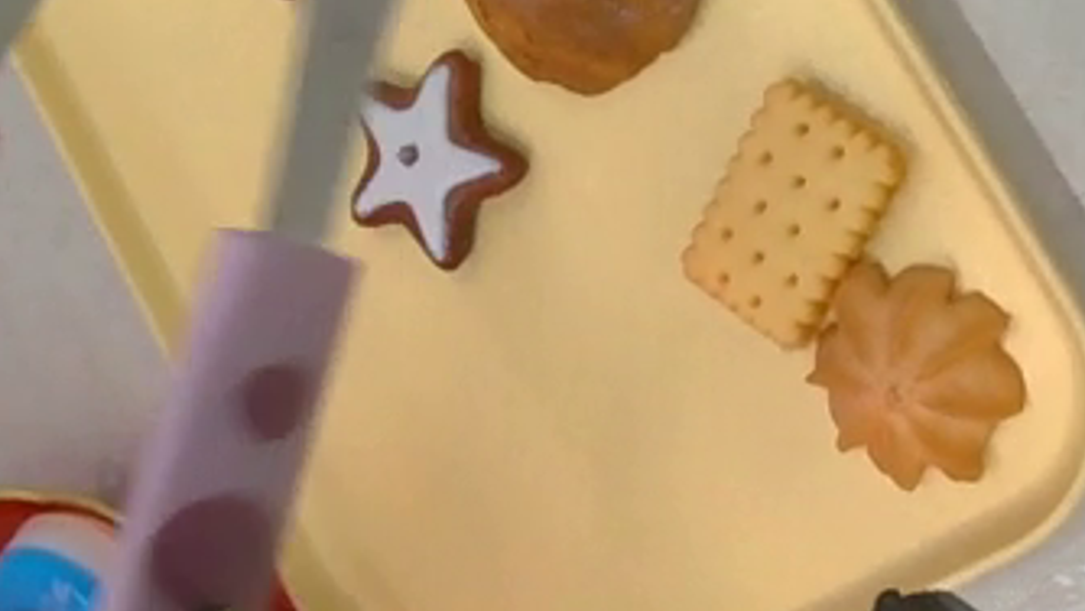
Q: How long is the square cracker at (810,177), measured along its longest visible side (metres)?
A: 0.047 m.
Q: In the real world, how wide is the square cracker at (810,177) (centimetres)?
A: 3.2 cm.
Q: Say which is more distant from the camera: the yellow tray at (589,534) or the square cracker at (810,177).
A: The yellow tray.
